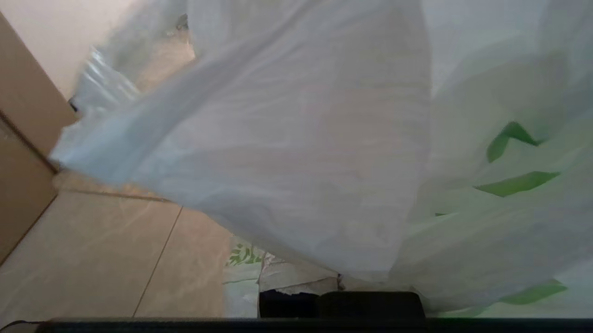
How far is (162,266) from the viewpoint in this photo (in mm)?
759

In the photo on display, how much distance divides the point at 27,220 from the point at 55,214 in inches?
2.43

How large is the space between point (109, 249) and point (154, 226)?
0.406 feet

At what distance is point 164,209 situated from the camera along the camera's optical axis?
87.8 centimetres

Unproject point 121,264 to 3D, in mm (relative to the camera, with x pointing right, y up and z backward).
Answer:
(-457, -252, -764)

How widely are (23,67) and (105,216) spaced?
47.3cm

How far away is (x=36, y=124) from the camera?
0.862 metres

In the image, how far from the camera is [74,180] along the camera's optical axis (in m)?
0.952

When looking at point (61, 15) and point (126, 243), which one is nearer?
point (126, 243)

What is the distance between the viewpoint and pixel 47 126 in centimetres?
90.3

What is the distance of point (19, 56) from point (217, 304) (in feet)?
2.833

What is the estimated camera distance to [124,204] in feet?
2.917

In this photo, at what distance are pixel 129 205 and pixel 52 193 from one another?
0.246 metres

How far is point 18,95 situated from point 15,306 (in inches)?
21.38

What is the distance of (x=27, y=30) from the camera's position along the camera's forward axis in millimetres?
995

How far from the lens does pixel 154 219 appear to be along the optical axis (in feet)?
2.798

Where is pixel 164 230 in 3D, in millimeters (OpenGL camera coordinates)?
(-373, -178, -829)

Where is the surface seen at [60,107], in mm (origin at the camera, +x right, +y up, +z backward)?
(-769, 191, -956)

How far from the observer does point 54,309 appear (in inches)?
27.20

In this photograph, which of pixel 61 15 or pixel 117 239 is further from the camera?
pixel 61 15

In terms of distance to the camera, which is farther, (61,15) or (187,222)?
(61,15)
